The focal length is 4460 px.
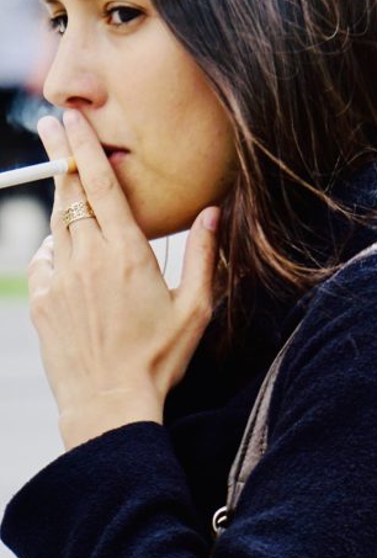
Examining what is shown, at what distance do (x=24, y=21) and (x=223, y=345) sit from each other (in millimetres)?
21915

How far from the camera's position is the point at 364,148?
3.30 m

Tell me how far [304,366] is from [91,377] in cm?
28

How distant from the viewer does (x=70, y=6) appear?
3.37 m

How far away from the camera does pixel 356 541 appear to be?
2.93 m

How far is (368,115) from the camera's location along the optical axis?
3.30m

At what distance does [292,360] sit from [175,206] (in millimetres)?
321

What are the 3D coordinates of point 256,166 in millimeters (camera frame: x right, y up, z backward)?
(50, 81, -3237)

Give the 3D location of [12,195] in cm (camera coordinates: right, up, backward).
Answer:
(-114, 54, -2900)

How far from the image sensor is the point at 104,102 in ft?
11.1

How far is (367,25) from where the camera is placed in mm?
3221

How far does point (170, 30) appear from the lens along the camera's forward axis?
327 centimetres

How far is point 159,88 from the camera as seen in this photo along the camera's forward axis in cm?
332

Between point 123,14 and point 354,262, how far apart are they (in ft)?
1.06

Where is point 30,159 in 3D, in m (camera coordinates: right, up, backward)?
(-0.89, 0.67, -25.17)

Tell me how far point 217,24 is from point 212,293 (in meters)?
0.24

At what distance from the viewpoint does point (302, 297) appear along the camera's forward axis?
10.6ft

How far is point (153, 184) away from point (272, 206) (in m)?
0.14
